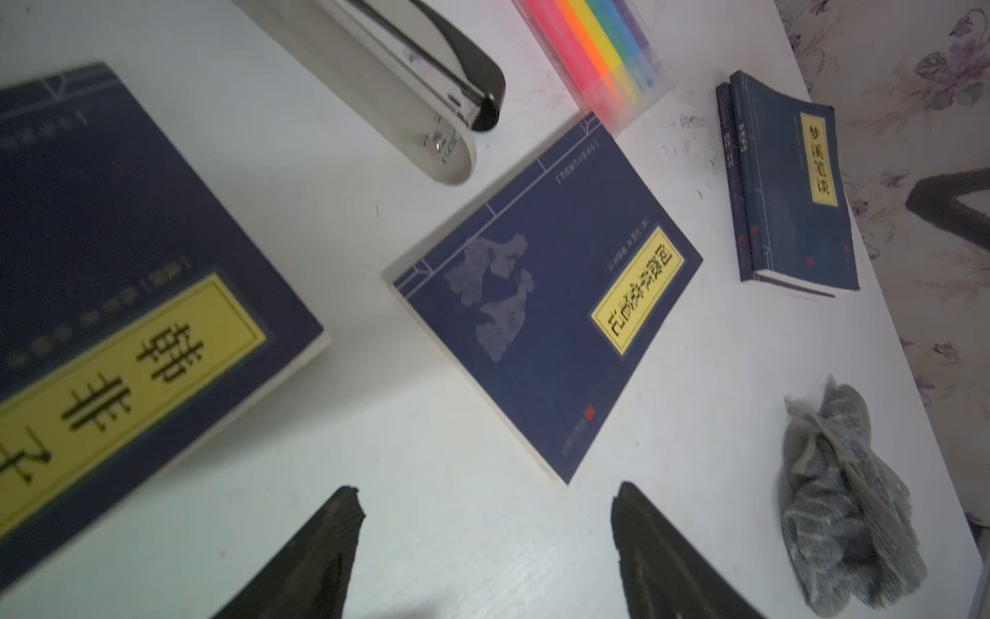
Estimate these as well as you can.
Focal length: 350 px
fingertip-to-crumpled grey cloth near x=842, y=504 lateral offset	Right by 26 centimeters.
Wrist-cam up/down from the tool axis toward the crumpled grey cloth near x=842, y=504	Down.
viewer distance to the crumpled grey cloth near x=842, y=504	25 centimeters.
